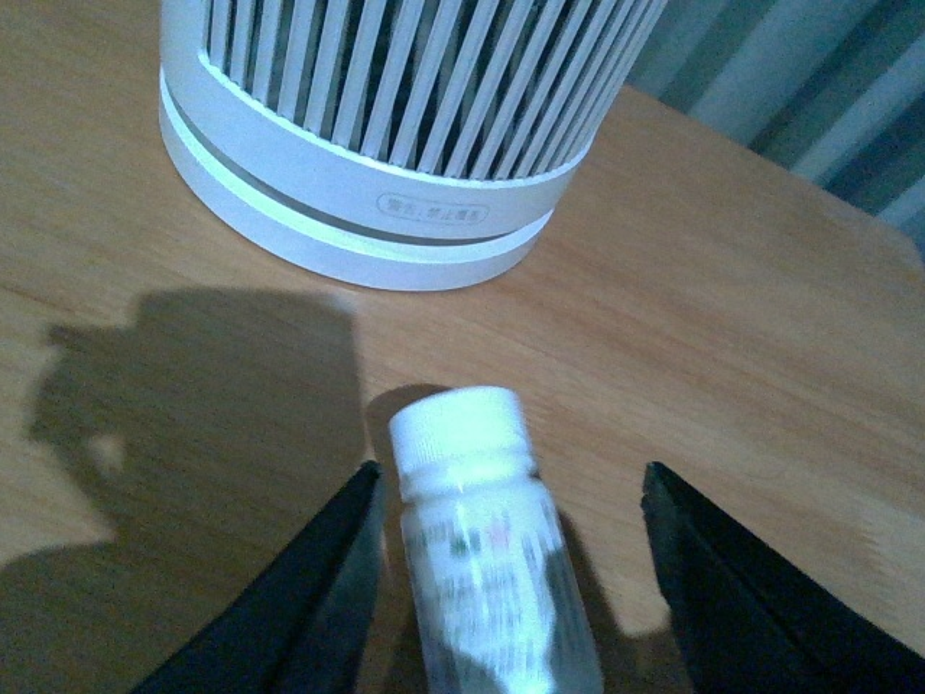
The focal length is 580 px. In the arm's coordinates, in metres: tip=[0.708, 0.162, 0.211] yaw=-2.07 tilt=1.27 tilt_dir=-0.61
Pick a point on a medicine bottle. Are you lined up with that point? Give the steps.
Medicine bottle: pixel (484, 564)
Going straight down, the gripper lands at: (474, 523)
Offset right in the image ≈ 0.002 m
Offset up in the image ≈ -0.007 m
Image right, in the arm's axes = (cos(yaw), sin(yaw)) = (cos(-2.07), sin(-2.07)) = (-0.479, -0.878)
Image up, in the arm's axes = (-sin(yaw), cos(yaw)) = (0.878, -0.479)
Move = offset right × image right + offset up × image up = 0.002 × (-0.479, -0.878) + (-0.007) × (0.878, -0.479) = (-0.007, 0.002) m
New position = tip + move = (0.708, 0.162) + (-0.007, 0.002) = (0.701, 0.164) m
Length of the move = √((-0.007)² + 0.002²) = 0.007 m
Lined up (within 0.02 m)? 0.007 < 0.02, so yes
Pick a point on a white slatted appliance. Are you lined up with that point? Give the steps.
White slatted appliance: pixel (405, 130)
Going straight down, the gripper lands at: (474, 523)
Offset right in the image ≈ -0.028 m
Offset up in the image ≈ 0.095 m
Image right, in the arm's axes = (cos(yaw), sin(yaw)) = (cos(-2.07), sin(-2.07)) = (-0.479, -0.878)
Image up, in the arm's axes = (-sin(yaw), cos(yaw)) = (0.878, -0.479)
Move = offset right × image right + offset up × image up = -0.028 × (-0.479, -0.878) + 0.095 × (0.878, -0.479) = (0.097, -0.021) m
New position = tip + move = (0.708, 0.162) + (0.097, -0.021) = (0.805, 0.141) m
Length of the move = √(0.097² + (-0.021)²) = 0.099 m
Lined up (within 0.02 m)? 0.099 ≥ 0.02, so no
